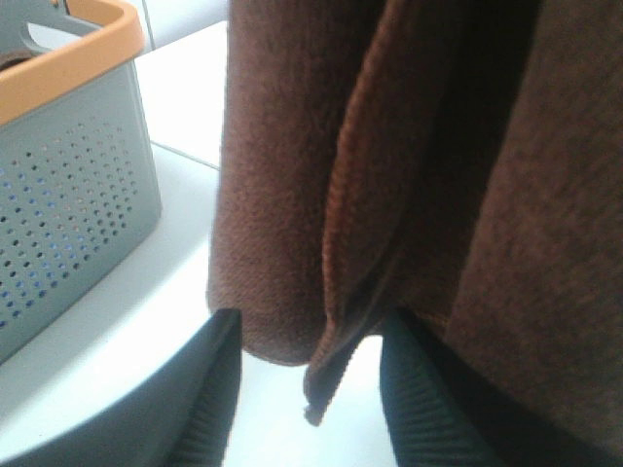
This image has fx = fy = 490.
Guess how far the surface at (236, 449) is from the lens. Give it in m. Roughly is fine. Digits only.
0.30
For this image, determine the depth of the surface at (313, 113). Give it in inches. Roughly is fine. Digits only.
4
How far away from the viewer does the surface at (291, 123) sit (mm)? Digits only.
95
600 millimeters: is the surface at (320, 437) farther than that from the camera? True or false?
false
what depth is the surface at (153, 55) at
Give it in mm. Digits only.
763
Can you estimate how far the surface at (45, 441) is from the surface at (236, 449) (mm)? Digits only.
121
